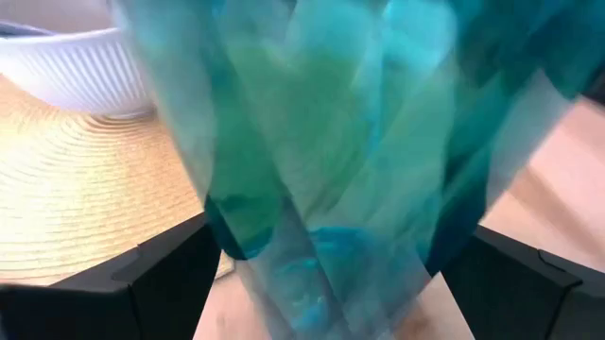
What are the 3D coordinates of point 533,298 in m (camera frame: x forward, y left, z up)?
(0.065, -0.049, -0.027)

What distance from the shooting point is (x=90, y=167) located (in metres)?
0.195

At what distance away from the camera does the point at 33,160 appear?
0.200 metres

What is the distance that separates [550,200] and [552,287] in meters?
0.157

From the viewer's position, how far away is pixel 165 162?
7.88 inches

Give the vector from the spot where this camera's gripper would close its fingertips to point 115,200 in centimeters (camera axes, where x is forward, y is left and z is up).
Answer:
(6.4, 11.8, 0.3)

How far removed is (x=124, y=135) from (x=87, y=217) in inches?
3.20

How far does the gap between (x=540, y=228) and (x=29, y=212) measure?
279mm

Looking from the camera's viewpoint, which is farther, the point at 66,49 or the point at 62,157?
the point at 62,157

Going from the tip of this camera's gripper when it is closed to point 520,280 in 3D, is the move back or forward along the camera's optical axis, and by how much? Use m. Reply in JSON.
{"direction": "back", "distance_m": 0.041}

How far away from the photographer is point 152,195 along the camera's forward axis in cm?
17.7

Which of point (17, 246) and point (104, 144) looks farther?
point (104, 144)

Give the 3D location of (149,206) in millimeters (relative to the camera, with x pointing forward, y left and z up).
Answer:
(171, 87, -19)

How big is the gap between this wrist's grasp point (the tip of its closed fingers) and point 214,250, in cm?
4.1

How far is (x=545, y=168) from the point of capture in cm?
20.5

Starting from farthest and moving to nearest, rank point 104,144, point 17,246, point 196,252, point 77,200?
point 104,144
point 77,200
point 17,246
point 196,252

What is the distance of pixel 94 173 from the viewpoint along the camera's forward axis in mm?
191

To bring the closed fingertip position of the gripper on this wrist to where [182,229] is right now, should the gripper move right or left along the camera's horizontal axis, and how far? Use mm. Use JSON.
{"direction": "left", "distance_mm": 44}

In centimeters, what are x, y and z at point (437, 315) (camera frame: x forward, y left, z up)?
(12.8, -5.6, -6.1)

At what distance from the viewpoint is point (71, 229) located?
0.157 m

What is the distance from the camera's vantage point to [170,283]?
0.072m

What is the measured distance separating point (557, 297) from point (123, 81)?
0.222m

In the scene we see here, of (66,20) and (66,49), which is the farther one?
(66,20)

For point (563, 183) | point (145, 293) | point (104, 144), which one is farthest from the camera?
point (104, 144)

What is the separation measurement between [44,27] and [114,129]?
4.35 inches

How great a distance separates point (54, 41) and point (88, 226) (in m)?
0.100

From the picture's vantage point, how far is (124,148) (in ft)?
0.693
